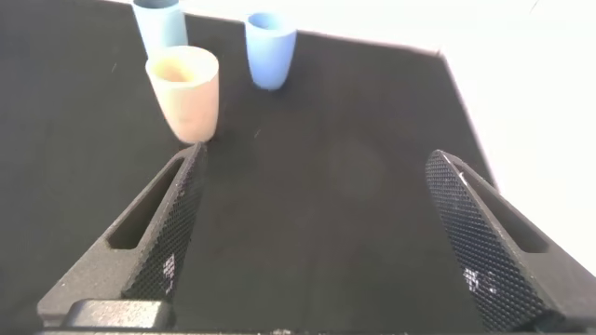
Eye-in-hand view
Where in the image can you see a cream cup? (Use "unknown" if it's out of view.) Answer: x=186, y=91
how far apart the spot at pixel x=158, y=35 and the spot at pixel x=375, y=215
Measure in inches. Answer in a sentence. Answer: I get 16.0 inches.
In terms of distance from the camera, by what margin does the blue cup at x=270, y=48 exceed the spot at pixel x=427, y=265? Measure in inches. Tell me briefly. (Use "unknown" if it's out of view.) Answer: Roughly 4.0 inches.
